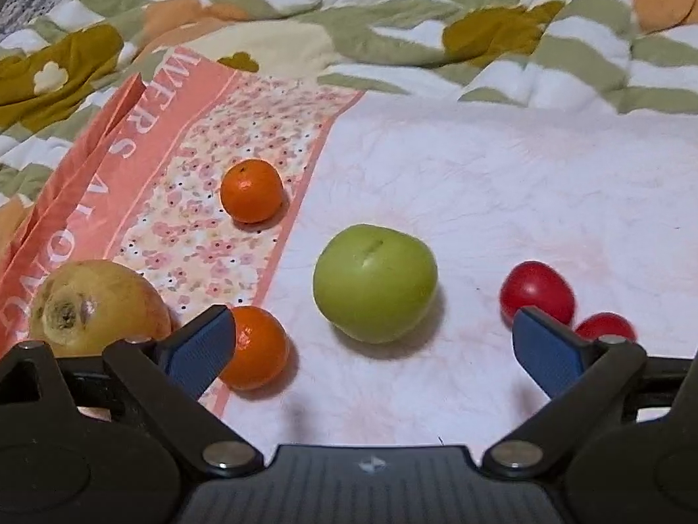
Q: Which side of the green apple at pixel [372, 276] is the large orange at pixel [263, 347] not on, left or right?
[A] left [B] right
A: [B] right
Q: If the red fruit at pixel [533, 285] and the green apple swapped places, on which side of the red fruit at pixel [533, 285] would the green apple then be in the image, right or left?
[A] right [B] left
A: [A] right
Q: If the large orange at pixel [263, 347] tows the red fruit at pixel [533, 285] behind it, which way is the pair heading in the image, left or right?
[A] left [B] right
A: [A] left
